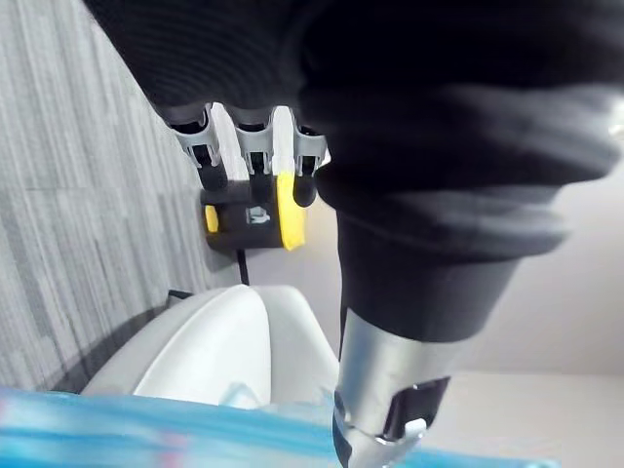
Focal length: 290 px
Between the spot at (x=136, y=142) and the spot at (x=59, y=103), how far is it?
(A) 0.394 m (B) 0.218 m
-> B
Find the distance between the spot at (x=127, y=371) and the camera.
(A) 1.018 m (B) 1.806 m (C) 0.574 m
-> C
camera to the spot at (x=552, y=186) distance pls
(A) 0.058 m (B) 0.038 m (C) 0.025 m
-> A
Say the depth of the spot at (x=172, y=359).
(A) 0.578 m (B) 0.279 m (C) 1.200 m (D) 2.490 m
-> A
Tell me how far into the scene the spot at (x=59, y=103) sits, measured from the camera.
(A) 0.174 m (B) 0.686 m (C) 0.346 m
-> B
